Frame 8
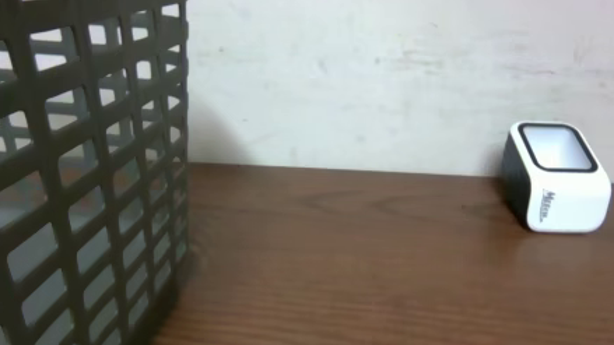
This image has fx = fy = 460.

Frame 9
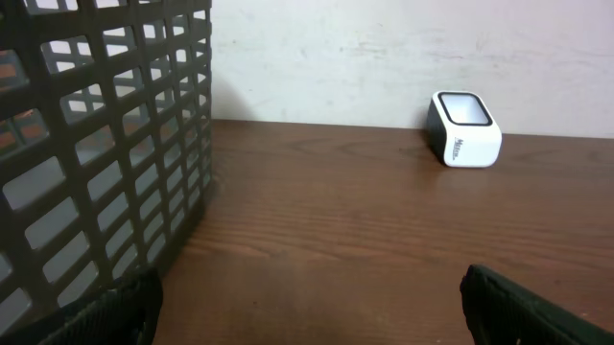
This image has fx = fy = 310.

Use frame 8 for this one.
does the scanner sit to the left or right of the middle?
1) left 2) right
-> 2
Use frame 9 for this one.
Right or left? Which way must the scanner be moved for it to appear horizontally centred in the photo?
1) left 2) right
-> 1
